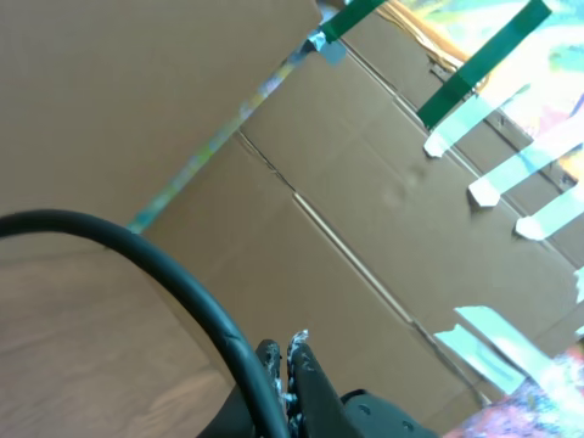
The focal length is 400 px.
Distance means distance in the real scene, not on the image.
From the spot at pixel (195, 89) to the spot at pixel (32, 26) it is 12.0 inches.
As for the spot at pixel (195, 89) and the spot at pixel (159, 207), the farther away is the spot at pixel (159, 207).
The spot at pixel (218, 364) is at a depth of 38.8 inches.
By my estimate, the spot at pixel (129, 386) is 29.2 inches from the camera.
